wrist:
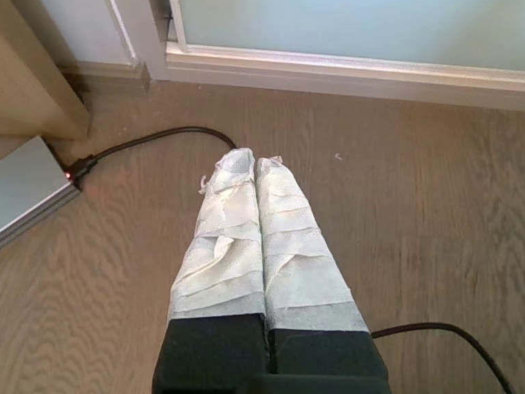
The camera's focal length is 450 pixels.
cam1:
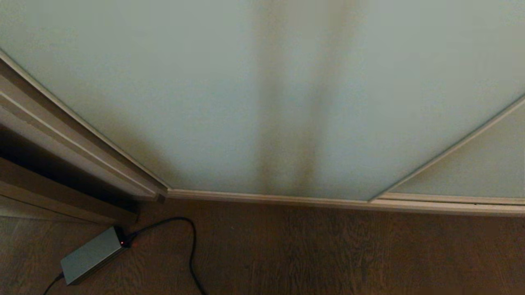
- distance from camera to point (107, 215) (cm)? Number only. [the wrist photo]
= 68.2
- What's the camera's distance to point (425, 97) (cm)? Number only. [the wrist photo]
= 76.7
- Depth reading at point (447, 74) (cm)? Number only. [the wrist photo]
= 71.5
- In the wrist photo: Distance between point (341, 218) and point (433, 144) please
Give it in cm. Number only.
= 19.7
